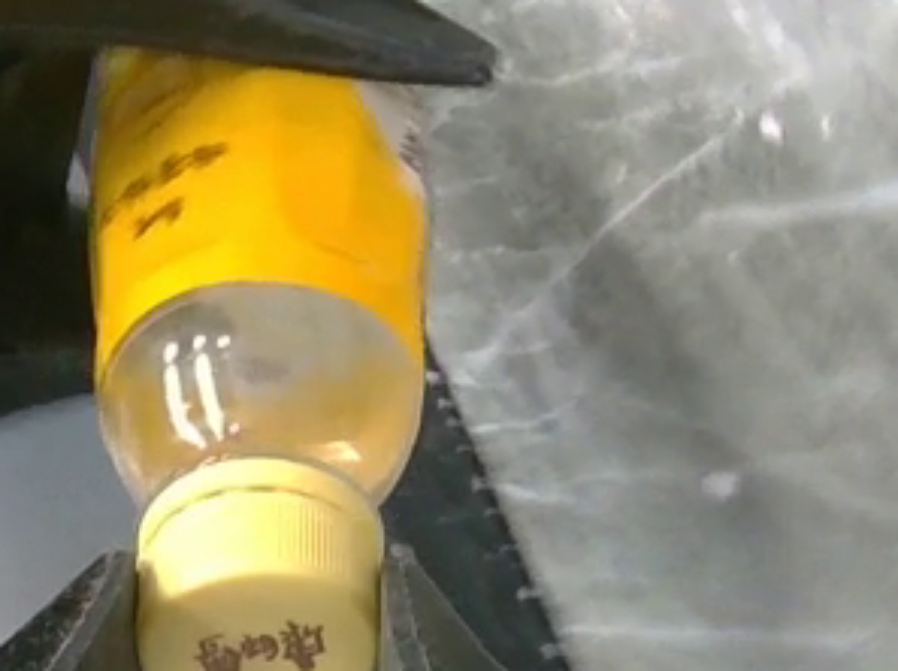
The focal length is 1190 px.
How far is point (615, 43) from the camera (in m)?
0.374
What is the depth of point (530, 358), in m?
0.400
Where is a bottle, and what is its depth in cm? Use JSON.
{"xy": [255, 188], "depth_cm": 18.0}
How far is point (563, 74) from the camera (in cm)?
38.5
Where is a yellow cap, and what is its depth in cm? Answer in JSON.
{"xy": [261, 551], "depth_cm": 13.5}
